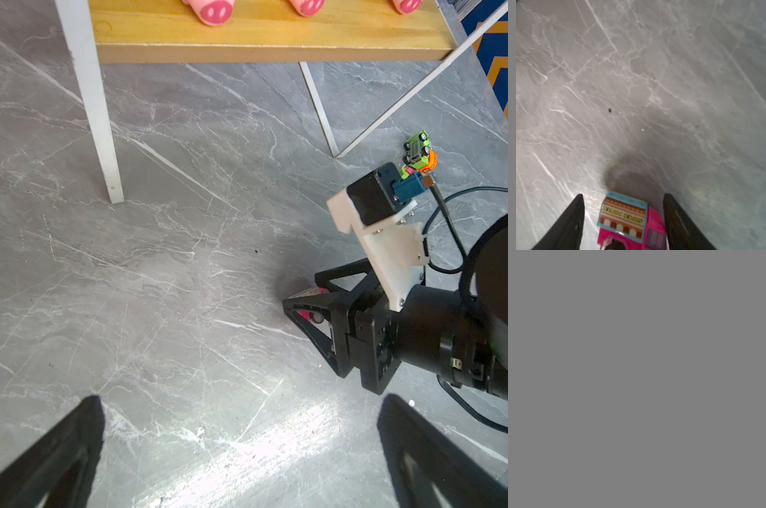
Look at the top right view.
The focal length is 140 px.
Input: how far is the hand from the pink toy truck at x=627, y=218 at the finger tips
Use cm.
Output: 1.0 cm.
